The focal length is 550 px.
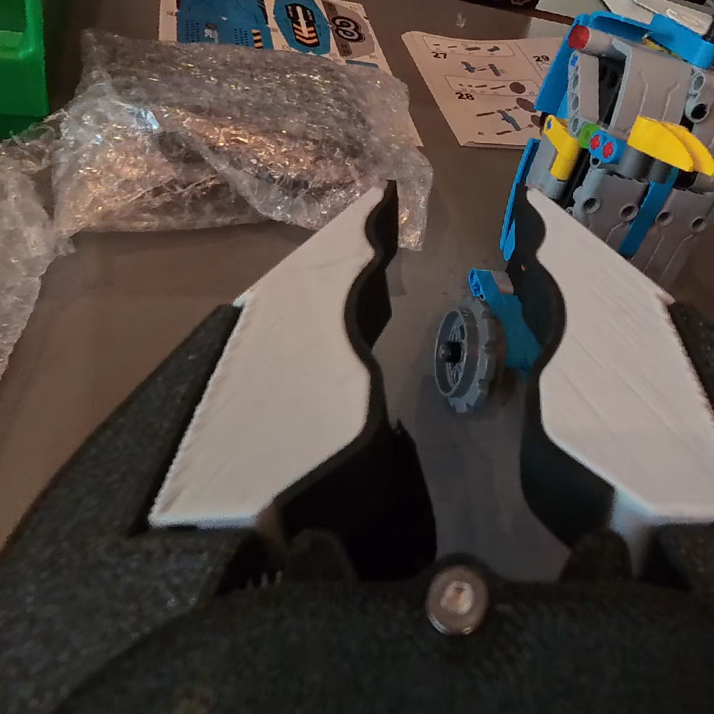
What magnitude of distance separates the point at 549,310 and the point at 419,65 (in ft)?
1.01

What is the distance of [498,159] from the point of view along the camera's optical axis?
0.980 feet

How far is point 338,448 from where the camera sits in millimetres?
75

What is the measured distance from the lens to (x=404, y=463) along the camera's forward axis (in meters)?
0.19

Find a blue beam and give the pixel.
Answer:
(502, 309)

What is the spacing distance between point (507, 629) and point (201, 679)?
0.086ft

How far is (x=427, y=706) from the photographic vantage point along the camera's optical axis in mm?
51

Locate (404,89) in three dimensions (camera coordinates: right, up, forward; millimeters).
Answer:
(26, 143, 274)

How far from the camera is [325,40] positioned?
13.02 inches

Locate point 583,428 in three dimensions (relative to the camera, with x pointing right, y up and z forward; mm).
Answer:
(30, -9, 71)

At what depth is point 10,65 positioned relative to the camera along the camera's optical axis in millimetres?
191

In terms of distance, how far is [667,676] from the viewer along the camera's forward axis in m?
0.05

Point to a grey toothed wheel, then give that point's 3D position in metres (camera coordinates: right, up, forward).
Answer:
(463, 359), at (0.037, 0.000, 0.182)

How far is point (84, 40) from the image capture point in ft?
0.70

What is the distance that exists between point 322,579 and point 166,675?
1.4 centimetres
